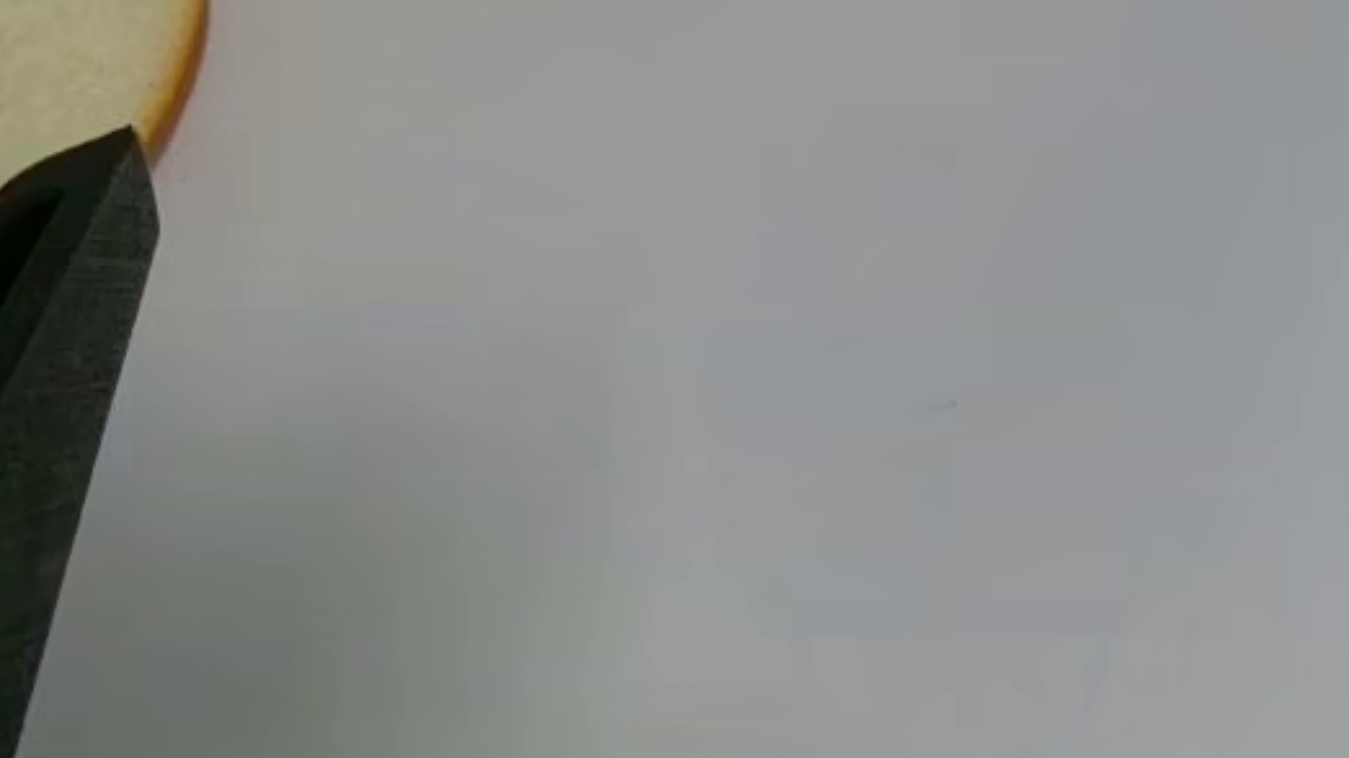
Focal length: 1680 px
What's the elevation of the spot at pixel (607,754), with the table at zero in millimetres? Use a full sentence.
Measured up from the table, the spot at pixel (607,754) is at 0 millimeters.
